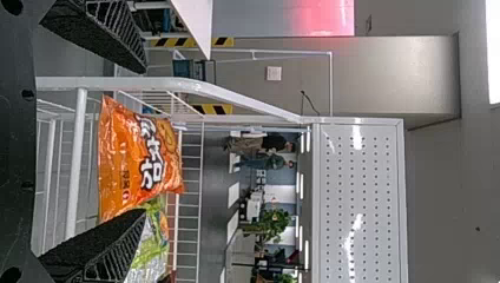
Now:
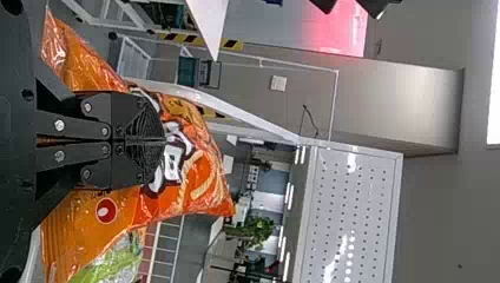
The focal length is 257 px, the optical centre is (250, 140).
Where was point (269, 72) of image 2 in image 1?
[263, 64]
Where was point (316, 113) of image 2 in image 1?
[315, 98]
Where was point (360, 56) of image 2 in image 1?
[351, 34]
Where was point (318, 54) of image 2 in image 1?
[310, 39]
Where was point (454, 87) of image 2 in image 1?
[450, 53]
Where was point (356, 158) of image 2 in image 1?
[358, 129]
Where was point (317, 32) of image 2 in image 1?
[306, 17]
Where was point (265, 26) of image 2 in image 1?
[253, 18]
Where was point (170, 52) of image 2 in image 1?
[163, 57]
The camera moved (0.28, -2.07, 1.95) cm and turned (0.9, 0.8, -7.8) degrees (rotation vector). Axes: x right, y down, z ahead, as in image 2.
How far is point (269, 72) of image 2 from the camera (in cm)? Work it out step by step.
Same point in image 1: (263, 64)
Lens distortion: small
Without the rotation = (263, 64) rotated by (-0.9, -0.8, 7.8) degrees = (269, 71)
Shift in y = 71 - 72 = -1 px, too small to triangulate
Depth: about 226.8 cm
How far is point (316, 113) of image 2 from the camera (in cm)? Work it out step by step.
Same point in image 1: (315, 98)
Lens distortion: small
Without the rotation = (315, 98) rotated by (-0.9, -0.8, 7.8) degrees = (316, 111)
Shift in y = 111 - 113 = -2 px, too small to triangulate
Depth: about 219.9 cm
